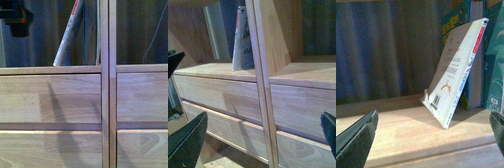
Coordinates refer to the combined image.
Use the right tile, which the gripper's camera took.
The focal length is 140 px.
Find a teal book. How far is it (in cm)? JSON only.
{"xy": [494, 63], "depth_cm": 28.2}
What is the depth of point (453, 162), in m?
0.226
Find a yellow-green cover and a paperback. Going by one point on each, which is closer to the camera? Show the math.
Yellow-green cover: pixel (456, 24), depth ≈ 34.4 cm
Paperback: pixel (458, 75), depth ≈ 26.0 cm
Comparison: 26.0 < 34.4
Answer: paperback
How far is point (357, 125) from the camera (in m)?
0.080
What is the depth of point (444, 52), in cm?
37.4
